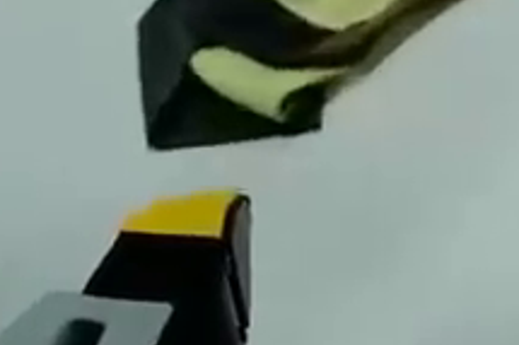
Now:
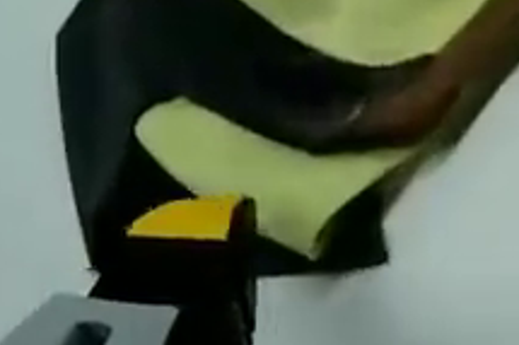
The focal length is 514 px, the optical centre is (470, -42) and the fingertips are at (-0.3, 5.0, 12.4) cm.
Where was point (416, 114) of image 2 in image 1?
[350, 50]
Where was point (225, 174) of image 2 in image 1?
[238, 78]
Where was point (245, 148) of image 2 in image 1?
[251, 67]
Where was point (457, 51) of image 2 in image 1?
[378, 19]
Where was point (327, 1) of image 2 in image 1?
out of view
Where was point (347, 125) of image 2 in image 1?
[311, 53]
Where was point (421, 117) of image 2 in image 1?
[353, 51]
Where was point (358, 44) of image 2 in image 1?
[328, 16]
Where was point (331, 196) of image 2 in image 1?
[293, 84]
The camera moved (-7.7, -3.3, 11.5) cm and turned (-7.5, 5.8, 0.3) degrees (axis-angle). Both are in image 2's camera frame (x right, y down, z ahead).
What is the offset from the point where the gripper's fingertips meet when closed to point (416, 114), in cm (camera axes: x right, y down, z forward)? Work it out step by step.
Match in image 1: (350, 50)
Lens distortion: small
Without the rotation = (350, 50) rotated by (7.5, -5.8, -0.3) degrees = (296, -16)
Disparity in y = -16 - 114 = -130 px
Pixels from centre = -16 - (-42) = 26 px
Depth = (focal length * move down - pixels from centre * move ahead) / disparity = (514 * (-3.3) - 26 * 11.5) / (-130) = (-1696.2 - 299) / (-130) = -1995.2 / (-130) = 15.3 cm
Right of the camera ~ -1.7 cm
Down from the camera ~ 4.9 cm
Offset = (right, down, depth) - fingertips = (-1.7, 4.9, 15.3) - (-0.3, 5.0, 12.4) = (-1.4, -0.1, 2.9) cm
Between the fingers? no
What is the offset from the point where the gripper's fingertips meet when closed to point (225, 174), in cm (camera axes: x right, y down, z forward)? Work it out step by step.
Match in image 1: (238, 78)
Lens distortion: too large to triangulate
Estimated depth ~ 13.8 cm
Right of the camera ~ -7.7 cm
Down from the camera ~ 6.8 cm
Offset = (right, down, depth) - fingertips = (-7.7, 6.8, 13.8) - (-0.3, 5.0, 12.4) = (-7.4, 1.8, 1.4) cm
Between the fingers? no
